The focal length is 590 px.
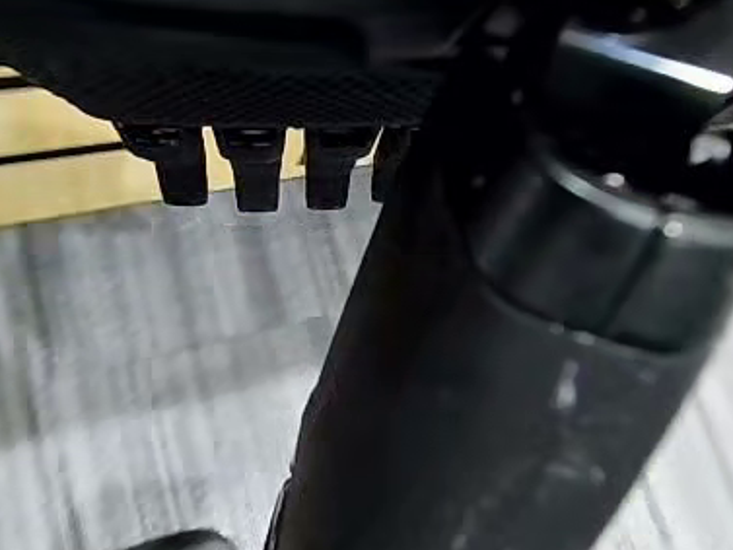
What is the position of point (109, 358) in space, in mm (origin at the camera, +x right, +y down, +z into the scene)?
(-269, 89, 594)

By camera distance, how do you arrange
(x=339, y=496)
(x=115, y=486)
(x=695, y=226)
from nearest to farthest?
(x=695, y=226) < (x=339, y=496) < (x=115, y=486)

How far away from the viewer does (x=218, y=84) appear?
0.229 feet

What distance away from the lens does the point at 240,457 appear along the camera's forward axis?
0.606 meters

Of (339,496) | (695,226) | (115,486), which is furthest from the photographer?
(115,486)

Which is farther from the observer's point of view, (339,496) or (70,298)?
(70,298)

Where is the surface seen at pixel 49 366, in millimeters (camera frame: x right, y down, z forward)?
(-325, 95, 575)

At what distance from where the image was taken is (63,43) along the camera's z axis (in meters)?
0.060

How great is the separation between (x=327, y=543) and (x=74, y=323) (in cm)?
60.5

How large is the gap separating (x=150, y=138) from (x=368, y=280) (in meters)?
0.085

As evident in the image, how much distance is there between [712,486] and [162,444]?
26.63 inches

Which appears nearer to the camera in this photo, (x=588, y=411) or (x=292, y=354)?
(x=588, y=411)

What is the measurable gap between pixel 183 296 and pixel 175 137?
0.537 meters

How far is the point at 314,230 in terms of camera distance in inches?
27.80

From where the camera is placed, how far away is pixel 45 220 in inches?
24.15

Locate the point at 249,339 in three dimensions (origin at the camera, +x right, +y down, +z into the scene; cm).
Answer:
(-13.0, 7.3, 64.5)

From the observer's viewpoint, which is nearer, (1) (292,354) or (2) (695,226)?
(2) (695,226)

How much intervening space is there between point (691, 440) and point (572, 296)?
871 millimetres

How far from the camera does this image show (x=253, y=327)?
65.0 cm

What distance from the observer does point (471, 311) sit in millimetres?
53

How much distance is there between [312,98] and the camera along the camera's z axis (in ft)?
0.237

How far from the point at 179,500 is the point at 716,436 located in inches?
26.75

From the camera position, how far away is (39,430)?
0.556 meters
